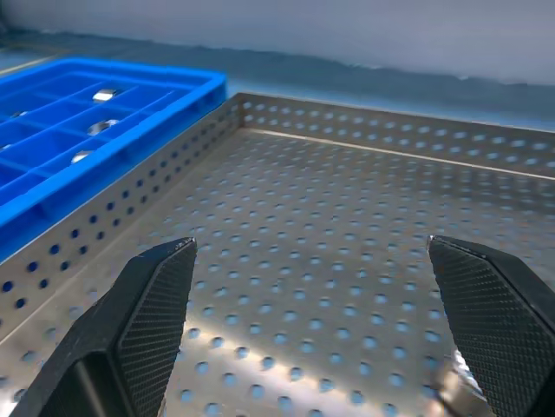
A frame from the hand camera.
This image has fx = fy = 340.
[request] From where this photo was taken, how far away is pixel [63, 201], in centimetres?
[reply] It's about 24 centimetres away.
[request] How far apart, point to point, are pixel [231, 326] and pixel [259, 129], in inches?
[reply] It comes to 10 inches.
